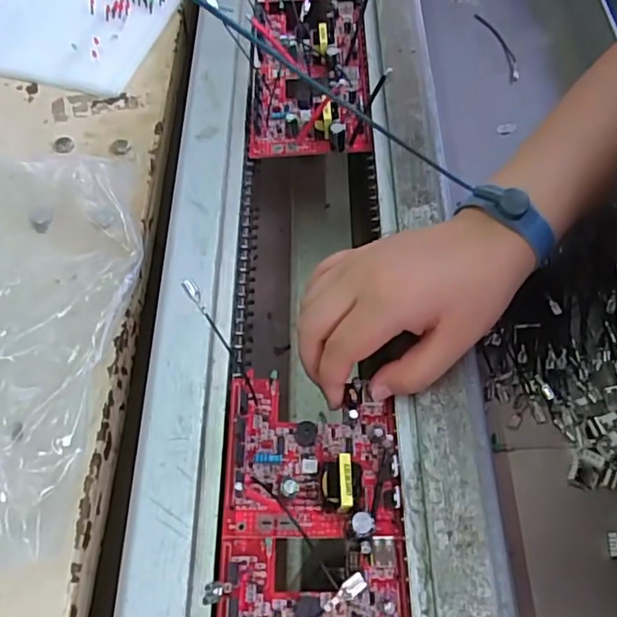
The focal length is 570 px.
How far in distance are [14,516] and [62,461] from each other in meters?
0.04

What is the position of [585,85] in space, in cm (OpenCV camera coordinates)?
(18.0, -14.5, 36.6)

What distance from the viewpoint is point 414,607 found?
286 millimetres

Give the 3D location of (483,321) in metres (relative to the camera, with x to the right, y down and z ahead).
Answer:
(0.097, 0.007, 0.315)

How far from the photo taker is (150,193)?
0.45 meters

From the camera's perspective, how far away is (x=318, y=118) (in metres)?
0.42

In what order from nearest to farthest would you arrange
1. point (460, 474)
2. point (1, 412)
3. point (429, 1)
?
point (460, 474)
point (1, 412)
point (429, 1)

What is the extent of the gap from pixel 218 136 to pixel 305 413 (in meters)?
0.22

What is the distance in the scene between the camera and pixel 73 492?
1.096 ft

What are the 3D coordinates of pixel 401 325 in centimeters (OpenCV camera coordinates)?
(5.0, 0.9, 30.7)

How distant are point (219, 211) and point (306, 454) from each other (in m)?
0.18

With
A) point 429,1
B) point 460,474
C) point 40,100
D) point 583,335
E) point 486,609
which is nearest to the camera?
point 486,609

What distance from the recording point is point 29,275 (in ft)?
1.32

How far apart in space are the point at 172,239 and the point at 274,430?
0.15 metres

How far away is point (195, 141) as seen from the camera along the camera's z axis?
0.43 meters

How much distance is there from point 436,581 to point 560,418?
14.6 cm

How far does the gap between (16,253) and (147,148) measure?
0.431 ft

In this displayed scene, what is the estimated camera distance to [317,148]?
17.08 inches

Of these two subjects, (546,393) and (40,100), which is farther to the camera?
(40,100)

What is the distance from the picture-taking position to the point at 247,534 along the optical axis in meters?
0.30

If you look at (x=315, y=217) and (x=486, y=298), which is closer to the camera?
(x=486, y=298)

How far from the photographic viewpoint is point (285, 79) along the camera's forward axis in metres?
0.47

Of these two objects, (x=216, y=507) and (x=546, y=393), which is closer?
(x=216, y=507)
